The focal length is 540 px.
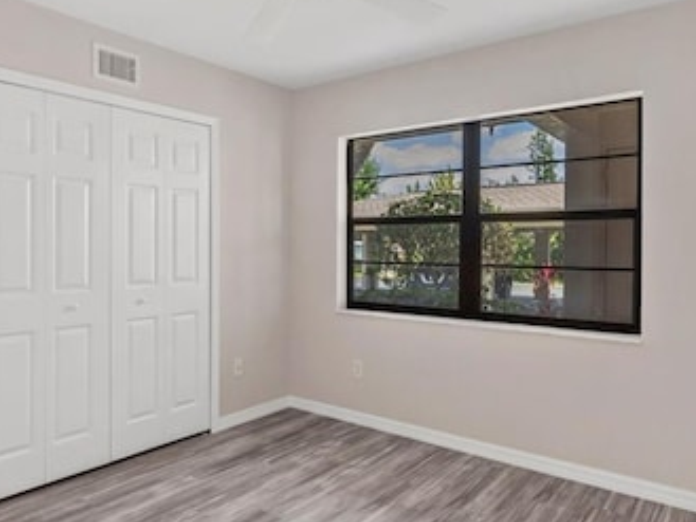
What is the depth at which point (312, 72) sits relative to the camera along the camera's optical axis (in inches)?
163

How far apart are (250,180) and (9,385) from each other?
226cm

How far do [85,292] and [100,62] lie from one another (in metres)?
1.40

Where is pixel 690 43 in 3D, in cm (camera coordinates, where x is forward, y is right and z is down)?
(308, 175, -114)

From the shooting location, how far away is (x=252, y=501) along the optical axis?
290 cm

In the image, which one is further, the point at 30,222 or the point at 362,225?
the point at 362,225

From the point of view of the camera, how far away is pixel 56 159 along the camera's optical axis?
2911mm

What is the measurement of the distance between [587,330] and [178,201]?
108 inches

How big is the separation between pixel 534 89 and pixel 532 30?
35 cm

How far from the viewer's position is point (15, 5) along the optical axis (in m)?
2.69

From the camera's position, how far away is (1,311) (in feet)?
8.83

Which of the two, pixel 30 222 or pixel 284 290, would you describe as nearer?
pixel 30 222

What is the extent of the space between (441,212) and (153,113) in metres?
2.15

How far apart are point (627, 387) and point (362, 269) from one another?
1974 millimetres

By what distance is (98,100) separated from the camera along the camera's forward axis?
10.2ft

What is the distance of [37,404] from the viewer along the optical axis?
9.35 ft

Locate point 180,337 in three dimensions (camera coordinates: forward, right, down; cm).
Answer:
(373, -121, 54)

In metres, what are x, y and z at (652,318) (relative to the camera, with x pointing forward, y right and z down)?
(3.21, 1.61, 0.30)

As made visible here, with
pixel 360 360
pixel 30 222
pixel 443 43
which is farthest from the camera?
pixel 360 360

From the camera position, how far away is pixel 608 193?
3.46 meters

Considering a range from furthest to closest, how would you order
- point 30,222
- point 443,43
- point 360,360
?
point 360,360, point 443,43, point 30,222

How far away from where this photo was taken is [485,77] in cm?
369

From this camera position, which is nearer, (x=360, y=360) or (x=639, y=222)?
(x=639, y=222)
